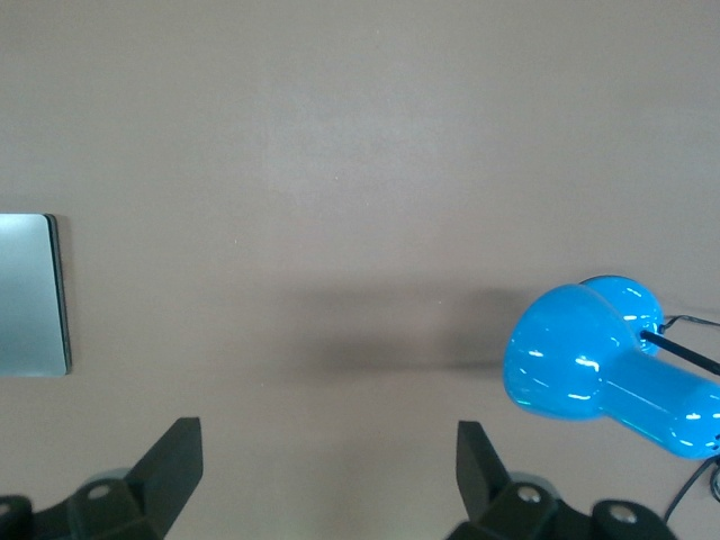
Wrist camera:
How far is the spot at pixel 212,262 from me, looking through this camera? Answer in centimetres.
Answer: 55.1 cm.
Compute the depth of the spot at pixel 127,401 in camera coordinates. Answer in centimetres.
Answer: 58.1 cm.
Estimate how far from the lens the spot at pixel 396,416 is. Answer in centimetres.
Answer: 58.1 cm.
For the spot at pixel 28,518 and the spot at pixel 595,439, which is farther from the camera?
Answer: The spot at pixel 595,439.
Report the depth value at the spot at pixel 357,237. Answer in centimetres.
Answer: 54.5 cm.
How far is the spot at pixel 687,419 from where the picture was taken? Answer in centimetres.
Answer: 26.3 cm.
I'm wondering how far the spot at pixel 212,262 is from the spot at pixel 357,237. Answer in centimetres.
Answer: 18.7 cm.
